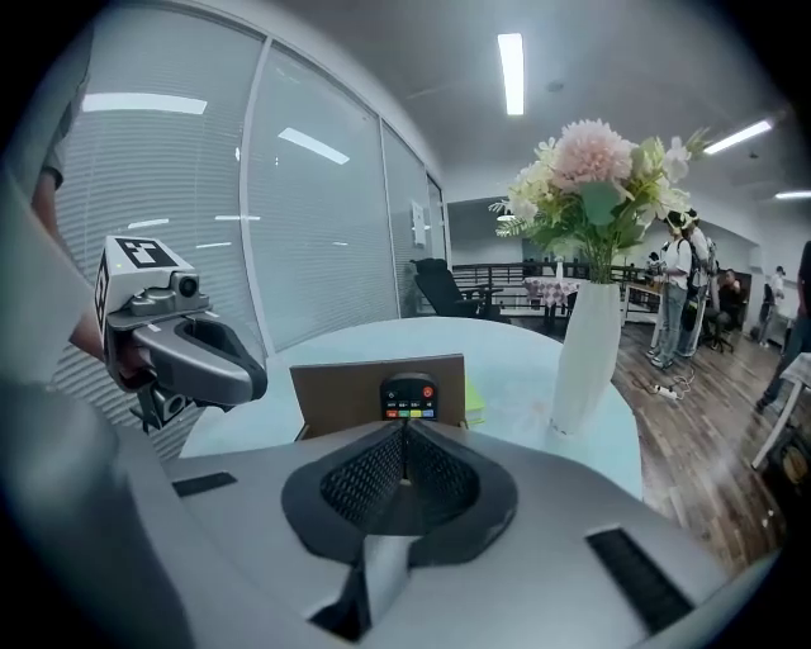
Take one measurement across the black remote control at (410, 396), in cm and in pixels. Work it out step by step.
True size ≈ 4.4 cm
Edges: (380, 396), (437, 396)
Apparent size = 437 - 380 = 57 px
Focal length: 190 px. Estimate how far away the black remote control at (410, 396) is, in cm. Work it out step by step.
Depth = focal length × true size / apparent size = 190 × 4.4 / 57 = 14.7 cm
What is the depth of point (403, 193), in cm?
163.7
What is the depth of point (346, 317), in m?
1.070
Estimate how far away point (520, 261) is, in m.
3.555
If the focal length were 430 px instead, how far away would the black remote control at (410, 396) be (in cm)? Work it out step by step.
Depth = focal length × true size / apparent size = 430 × 4.4 / 57 = 33.2 cm
